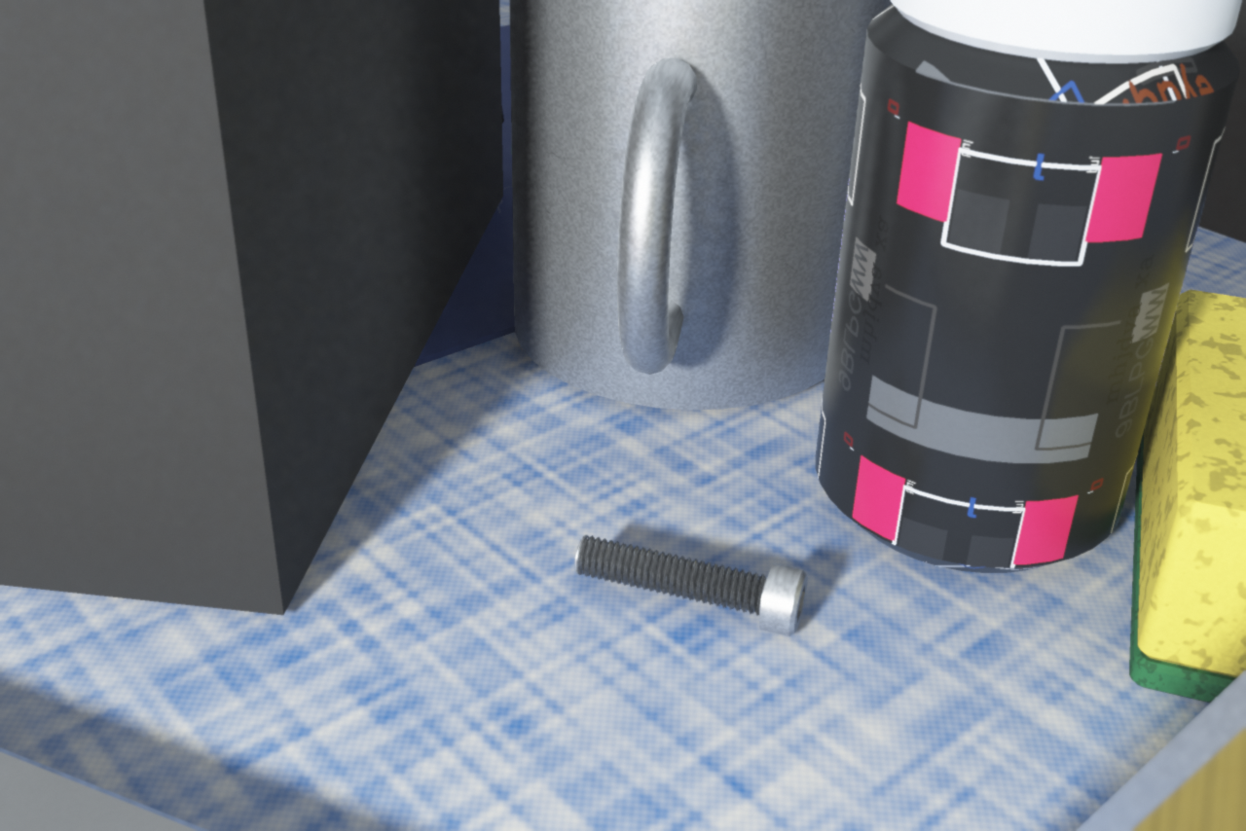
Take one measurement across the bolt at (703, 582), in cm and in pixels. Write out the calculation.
Real span ≈ 4.4 cm
Edge pixels: (575, 554), (803, 604)
Span in the image = √((803 - 575)² + (604 - 554)²) = 233 px
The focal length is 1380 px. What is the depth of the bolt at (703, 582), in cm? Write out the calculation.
Depth = focal length · real span / span in the image = 1380 · 4.4 / 233 = 26.1 cm
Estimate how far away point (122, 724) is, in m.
0.23
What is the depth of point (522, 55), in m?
0.30
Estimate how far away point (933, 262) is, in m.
0.24
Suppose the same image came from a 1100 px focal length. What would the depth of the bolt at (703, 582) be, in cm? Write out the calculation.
Depth = focal length · real span / span in the image = 1100 · 4.4 / 233 = 20.8 cm
